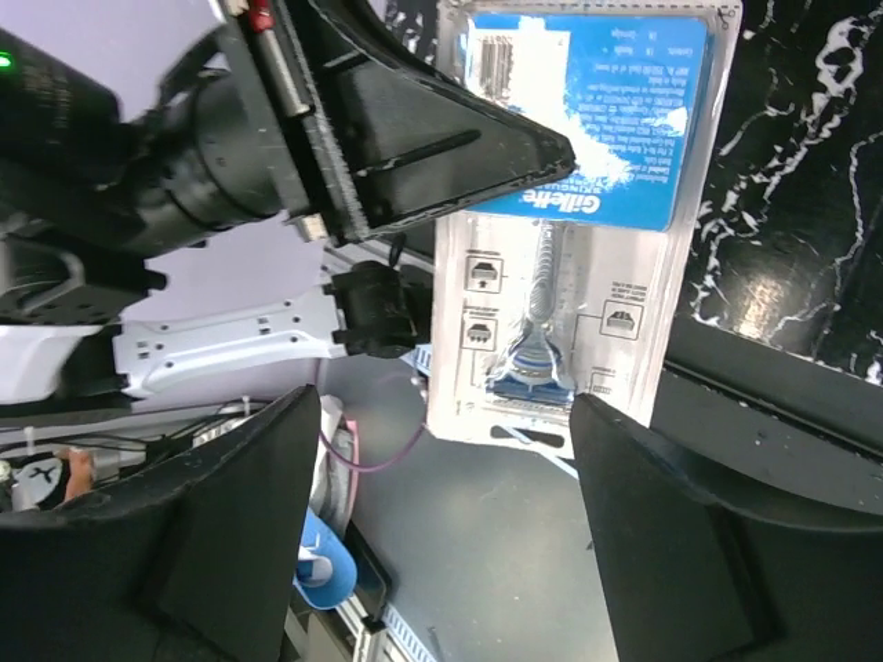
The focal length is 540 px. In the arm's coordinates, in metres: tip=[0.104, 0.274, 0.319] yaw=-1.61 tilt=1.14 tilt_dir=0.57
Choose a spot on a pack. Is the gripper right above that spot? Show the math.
Pack: at (580, 208)
Going straight down, the gripper lands at: (821, 356)
Offset right in the picture: about -0.009 m
Offset up in the picture: about 0.065 m
Picture right, in the arm's axes = (cos(yaw), sin(yaw)) = (cos(-1.61), sin(-1.61)) = (-0.039, -0.999)
Picture up, in the arm's axes = (-sin(yaw), cos(yaw)) = (0.999, -0.039)
Move = offset right * picture right + offset up * picture up = -0.009 * (-0.039, -0.999) + 0.065 * (0.999, -0.039) = (0.065, 0.006) m
New position = tip + move = (0.104, 0.274) + (0.065, 0.006) = (0.169, 0.280) m
Distance to move = sqrt(0.065^2 + 0.006^2) = 0.065 m
Lined up (within 0.02 m)? 0.065 >= 0.02, so no
